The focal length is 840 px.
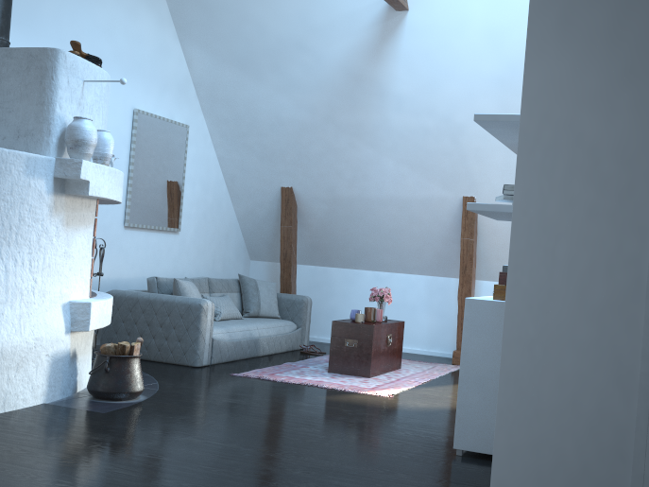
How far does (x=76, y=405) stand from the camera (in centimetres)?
557

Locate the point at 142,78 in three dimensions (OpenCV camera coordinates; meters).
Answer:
(-1.85, -1.67, 8.68)

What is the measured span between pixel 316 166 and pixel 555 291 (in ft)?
23.6

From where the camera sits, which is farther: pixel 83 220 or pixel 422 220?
pixel 422 220

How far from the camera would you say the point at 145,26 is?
867 cm

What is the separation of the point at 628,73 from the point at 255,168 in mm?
7859

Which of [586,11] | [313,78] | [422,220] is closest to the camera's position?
[586,11]

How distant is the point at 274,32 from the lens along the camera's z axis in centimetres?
871

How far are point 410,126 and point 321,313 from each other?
9.60 feet

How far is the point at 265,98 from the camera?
9.29m

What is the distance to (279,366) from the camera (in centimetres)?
803

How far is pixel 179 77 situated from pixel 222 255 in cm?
228

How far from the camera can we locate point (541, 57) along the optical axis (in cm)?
272

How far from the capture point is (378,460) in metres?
4.60

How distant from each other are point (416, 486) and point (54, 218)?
302 centimetres

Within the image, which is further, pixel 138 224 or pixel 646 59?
pixel 138 224

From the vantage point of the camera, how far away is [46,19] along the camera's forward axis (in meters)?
7.41

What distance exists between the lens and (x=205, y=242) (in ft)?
32.8

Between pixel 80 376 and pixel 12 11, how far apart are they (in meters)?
3.11

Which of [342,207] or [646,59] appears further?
[342,207]

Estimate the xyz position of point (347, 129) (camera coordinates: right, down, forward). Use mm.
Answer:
(250, -1244, 9139)

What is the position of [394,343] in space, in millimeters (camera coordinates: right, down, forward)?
(698, 998, 8309)

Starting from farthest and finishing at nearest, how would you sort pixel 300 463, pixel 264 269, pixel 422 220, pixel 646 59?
1. pixel 264 269
2. pixel 422 220
3. pixel 300 463
4. pixel 646 59
